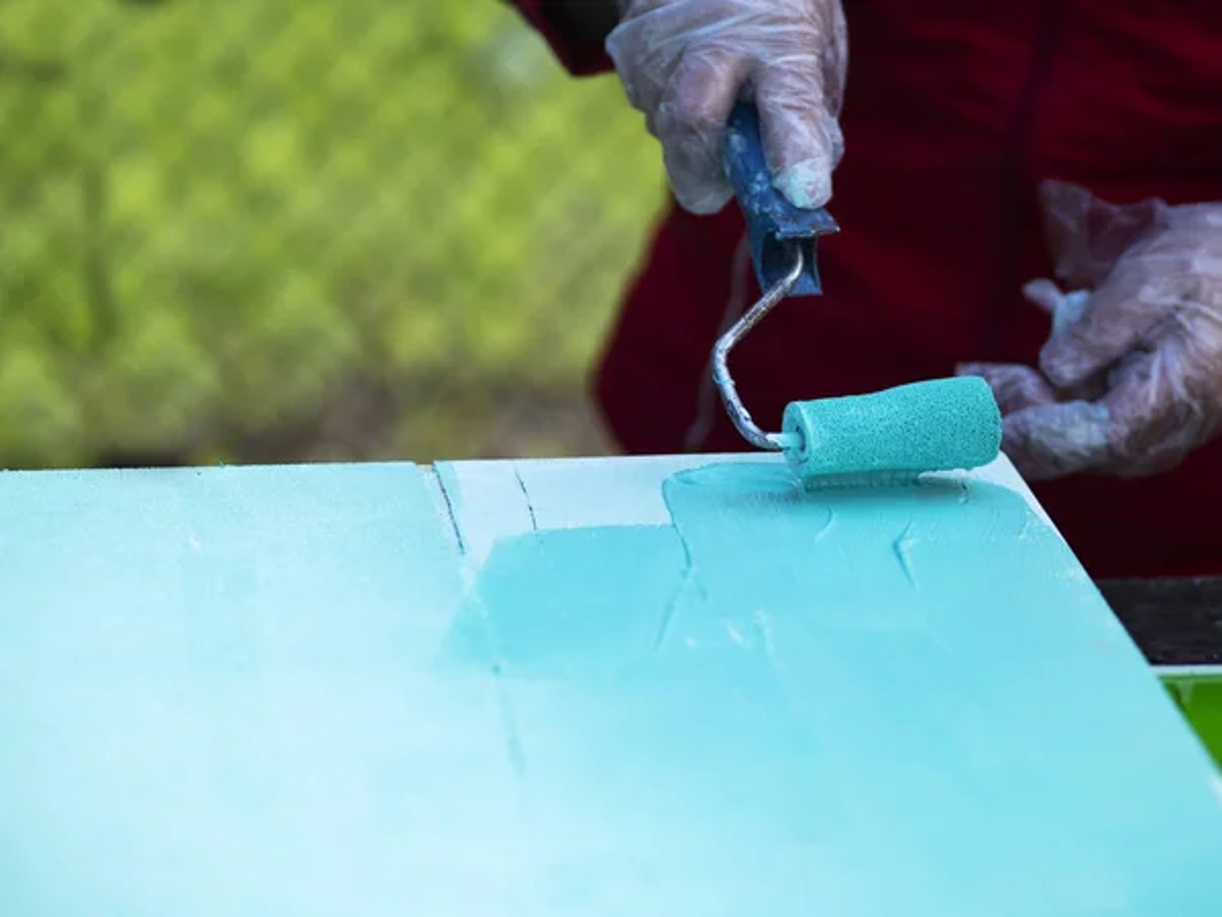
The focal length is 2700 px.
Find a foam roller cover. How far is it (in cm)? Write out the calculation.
Location: (895, 430)
Edge pixels: (785, 443), (1001, 418)
Apparent size = sqrt((1001 - 785)^2 + (443 - 418)^2) = 217 px
Actual size: about 10.3 cm
Depth = focal length * actual size / apparent size = 2700 * 10.3 / 217 = 128.2 cm
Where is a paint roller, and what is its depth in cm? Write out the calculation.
Location: (852, 418)
Edge pixels: (726, 137), (917, 475)
Apparent size = sqrt((917 - 726)^2 + (475 - 137)^2) = 388 px
Actual size: about 18.5 cm
Depth = focal length * actual size / apparent size = 2700 * 18.5 / 388 = 128.7 cm
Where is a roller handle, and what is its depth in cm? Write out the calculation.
Location: (770, 208)
Edge pixels: (732, 113), (807, 294)
Apparent size = sqrt((807 - 732)^2 + (294 - 113)^2) = 196 px
Actual size: about 9.9 cm
Depth = focal length * actual size / apparent size = 2700 * 9.9 / 196 = 136.4 cm
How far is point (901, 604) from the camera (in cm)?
121.0
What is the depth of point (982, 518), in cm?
127.9
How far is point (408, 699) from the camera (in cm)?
113.4
